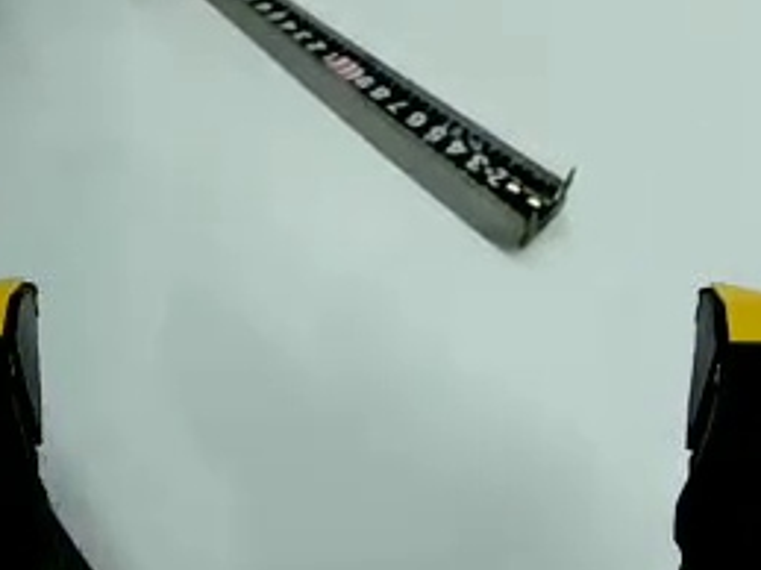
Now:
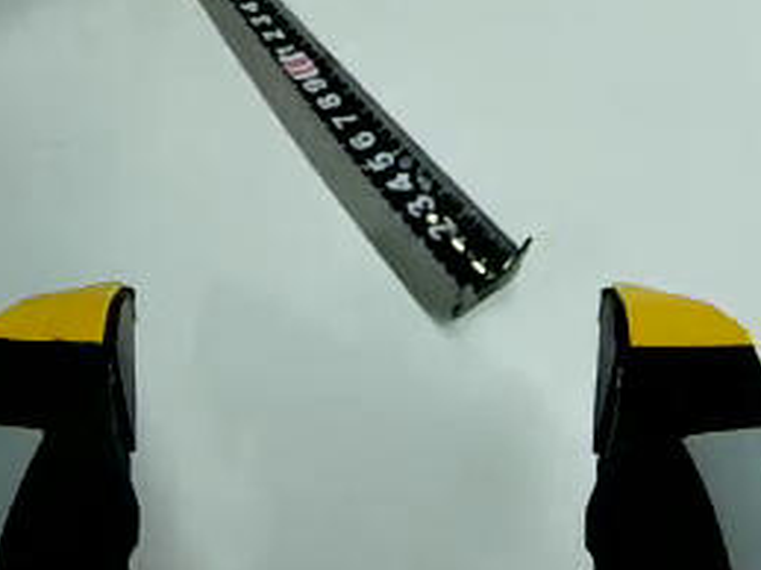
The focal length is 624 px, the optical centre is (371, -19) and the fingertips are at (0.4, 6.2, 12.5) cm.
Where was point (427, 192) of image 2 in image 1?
[479, 151]
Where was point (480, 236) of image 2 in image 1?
[530, 178]
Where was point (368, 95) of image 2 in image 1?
[412, 83]
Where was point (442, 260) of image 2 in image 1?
[506, 201]
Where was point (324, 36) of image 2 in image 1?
[360, 41]
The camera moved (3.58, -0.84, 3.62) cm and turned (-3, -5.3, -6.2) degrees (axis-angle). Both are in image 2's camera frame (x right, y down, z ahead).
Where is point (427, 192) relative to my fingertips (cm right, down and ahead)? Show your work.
Match in image 1: (479, 151)
Lens distortion: small
With the camera's turn undone = (479, 151) rotated by (3, 5.3, 6.2) degrees = (520, 133)
Shift in x = 520 - 427 = 93 px
Pixels from centre = 520 - 371 = 149 px
Depth = (focal length * move right - pixels from centre * move ahead) / shift = (624 * 3.58 - 149 * 3.62) / 93 = (2233.92 - 539.38) / 93 = 1694.54 / 93 = 18.2 cm
Right of the camera ≈ 1.7 cm
Down from the camera ≈ 6.4 cm
From the fingertips = (right, down, depth) - fingertips = (1.7, 6.4, 18.2) - (0.4, 6.2, 12.5) = (1.3, 0.2, 5.7) cm
Between the fingers? no
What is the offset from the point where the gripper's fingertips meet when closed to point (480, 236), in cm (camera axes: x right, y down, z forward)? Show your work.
Match in image 1: (530, 178)
Lens distortion: noticeable, but triangulation still works here
With the camera's turn undone = (530, 178) rotated by (3, 5.3, 6.2) degrees = (569, 167)
Shift in x = 569 - 480 = 89 px
Pixels from centre = 569 - 371 = 198 px
Depth = (focal length * move right - pixels from centre * move ahead) / shift = (624 * 3.58 - 198 * 3.62) / 89 = (2233.92 - 716.76) / 89 = 1517.16 / 89 = 17.0 cm
Right of the camera ≈ 3.2 cm
Down from the camera ≈ 7.5 cm
From the fingertips = (right, down, depth) - fingertips = (3.2, 7.5, 17.0) - (0.4, 6.2, 12.5) = (2.8, 1.3, 4.5) cm
Between the fingers? no
